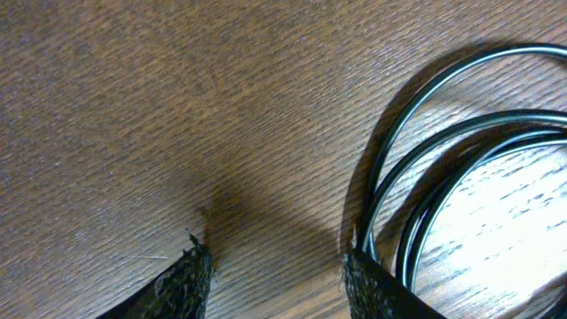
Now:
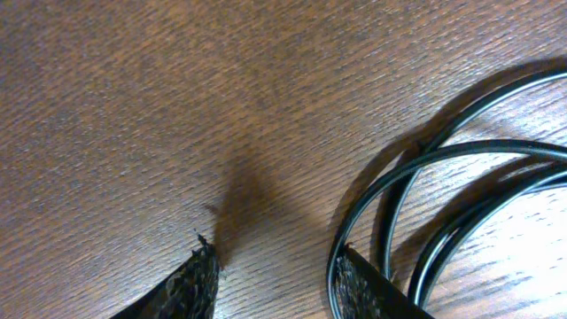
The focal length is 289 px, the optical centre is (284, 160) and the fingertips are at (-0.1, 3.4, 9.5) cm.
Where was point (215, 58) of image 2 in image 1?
[152, 44]
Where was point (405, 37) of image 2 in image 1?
[329, 24]
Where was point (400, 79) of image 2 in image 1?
[329, 62]
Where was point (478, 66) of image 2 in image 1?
[395, 50]
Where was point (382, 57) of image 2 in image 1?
[310, 42]
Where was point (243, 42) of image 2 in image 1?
[179, 29]
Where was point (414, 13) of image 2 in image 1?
[335, 3]
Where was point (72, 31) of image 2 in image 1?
out of view
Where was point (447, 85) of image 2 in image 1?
[371, 67]
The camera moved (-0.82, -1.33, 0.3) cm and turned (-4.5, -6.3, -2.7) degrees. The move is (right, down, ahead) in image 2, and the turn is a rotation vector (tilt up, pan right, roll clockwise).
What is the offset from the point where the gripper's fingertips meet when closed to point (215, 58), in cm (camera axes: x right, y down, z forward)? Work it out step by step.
Match in image 1: (152, 44)
Lens distortion: small
Corrected for the turn = (152, 44) rotated by (4.5, 6.3, 2.7) degrees = (191, 17)
Parallax in y = 17 - 58 = -41 px
Pixels from centre = 17 - 160 = -143 px
Depth = (focal length * move down - pixels from centre * move ahead) / parallax = (289 * (-1.33) - (-143) * 0.3) / (-41) = (-384.37 - (-42.9)) / (-41) = -341.47 / (-41) = 8.3 cm
Right of the camera = (x - centre x) * depth / focal length = (215 - 284) * 8.3 / 289 = -2.0 cm
Down from the camera = (y - centre y) * depth / focal length = (58 - 160) * 8.3 / 289 = -2.9 cm
Offset = (right, down, depth) - fingertips = (-2.0, -2.9, 8.3) - (-0.1, 3.4, 9.5) = (-1.9, -6.3, -1.2) cm
Between the fingers? no
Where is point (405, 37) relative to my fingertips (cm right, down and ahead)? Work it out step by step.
Match in image 1: (329, 24)
Lens distortion: small
Corrected for the turn = (329, 24) rotated by (4.5, 6.3, 2.7) degrees = (372, -6)
Parallax in y = -6 - 37 = -43 px
Pixels from centre = -6 - 160 = -166 px
Depth = (focal length * move down - pixels from centre * move ahead) / parallax = (289 * (-1.33) - (-166) * 0.3) / (-43) = (-384.37 - (-49.8)) / (-43) = -334.57 / (-43) = 7.8 cm
Right of the camera = (x - centre x) * depth / focal length = (405 - 284) * 7.8 / 289 = 3.3 cm
Down from the camera = (y - centre y) * depth / focal length = (37 - 160) * 7.8 / 289 = -3.3 cm
Offset = (right, down, depth) - fingertips = (3.3, -3.3, 7.8) - (-0.1, 3.4, 9.5) = (3.4, -6.7, -1.7) cm
Between the fingers? no
